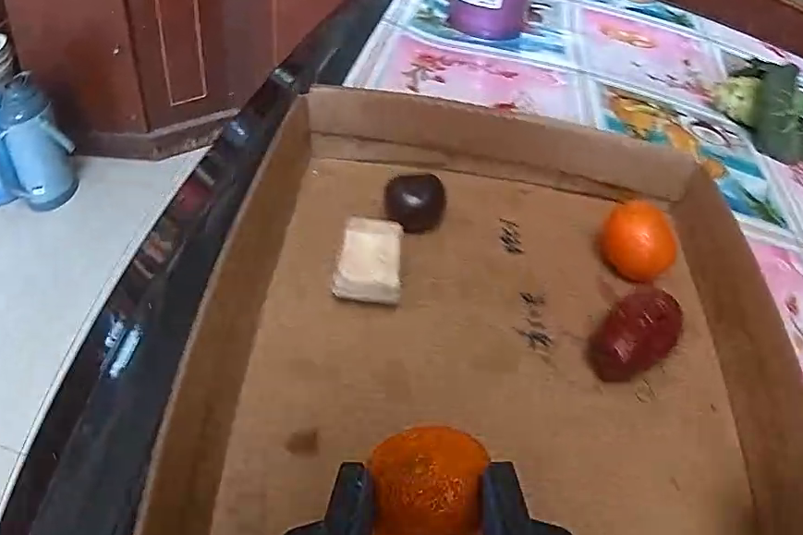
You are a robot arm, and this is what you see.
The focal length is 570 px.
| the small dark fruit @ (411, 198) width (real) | 0.026 metres |
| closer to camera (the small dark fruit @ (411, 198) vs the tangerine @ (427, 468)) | The tangerine |
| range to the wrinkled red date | 0.197 metres |
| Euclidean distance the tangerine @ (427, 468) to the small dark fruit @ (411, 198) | 0.141 metres |
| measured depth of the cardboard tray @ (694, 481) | 0.187 metres |
